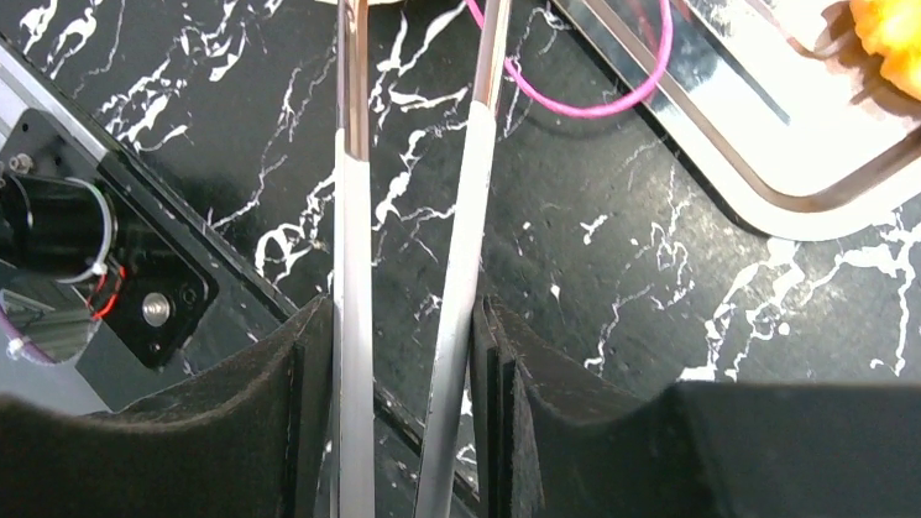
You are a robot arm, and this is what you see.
Determine how far the end effector tips are from the golden croissant at (905,4). Answer in a sentence.
Answer: I'd put it at 8.5 in.
With respect to the gripper, is the polished steel tray at (814,146) located on the left or on the right? Tell me briefly.
Answer: Right, no doubt.
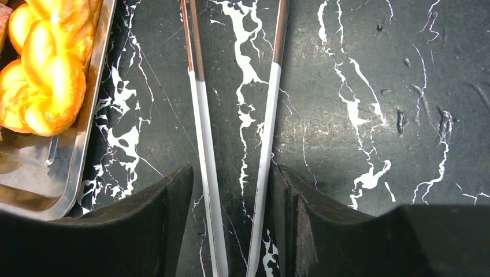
Determine how far the end effector tips are from the braided loaf at (51,24). Answer in a sentence.
Answer: I'd put it at 6.4 in.
With respect to the gripper, is the metal tray at (41,161) located on the left or on the right? Tell me briefly.
Answer: Left, no doubt.
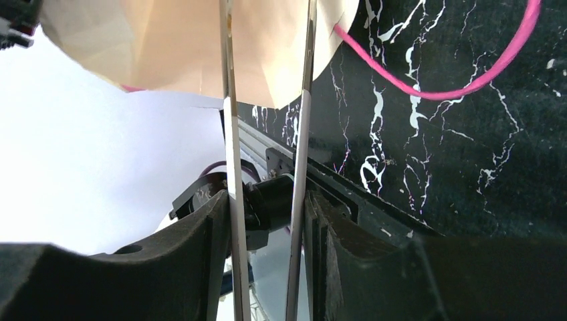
Determine how far the end effector tips are from the paper bag at (144,43). Answer in a sentence.
Answer: I'd put it at 5.5 in.
